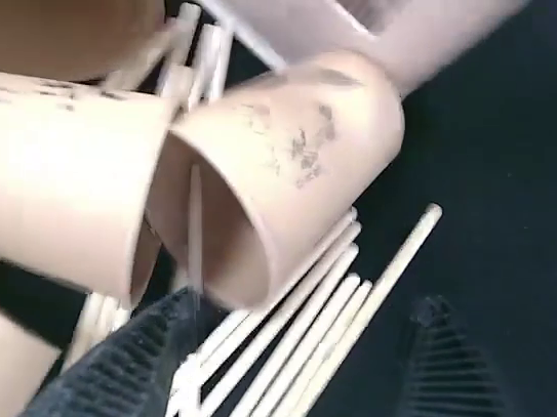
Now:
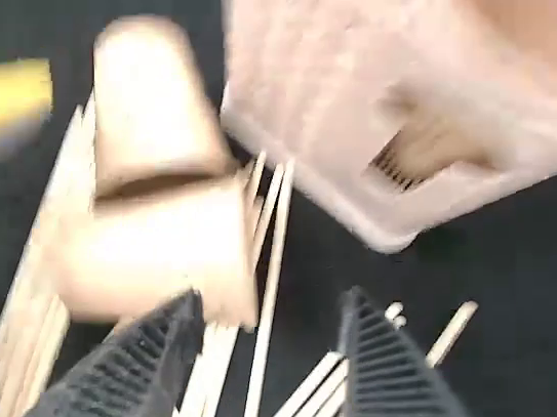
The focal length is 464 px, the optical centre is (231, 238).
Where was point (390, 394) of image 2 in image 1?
on the gripper
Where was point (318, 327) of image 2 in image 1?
hidden
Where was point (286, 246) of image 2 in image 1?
hidden
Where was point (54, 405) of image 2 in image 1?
on the gripper
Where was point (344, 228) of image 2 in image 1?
hidden
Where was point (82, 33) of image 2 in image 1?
out of view
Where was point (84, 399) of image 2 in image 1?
on the gripper
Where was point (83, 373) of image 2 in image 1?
on the gripper
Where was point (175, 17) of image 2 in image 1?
out of view
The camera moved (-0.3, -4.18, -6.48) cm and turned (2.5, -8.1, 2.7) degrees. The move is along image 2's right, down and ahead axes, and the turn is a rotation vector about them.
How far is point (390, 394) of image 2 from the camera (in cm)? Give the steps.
In image 1: it moves with the camera, so can't triangulate
Depth by eye ≈ 9.2 cm
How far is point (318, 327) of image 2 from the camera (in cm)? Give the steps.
In image 1: hidden, so can't triangulate
Depth by eye ≈ 26.7 cm
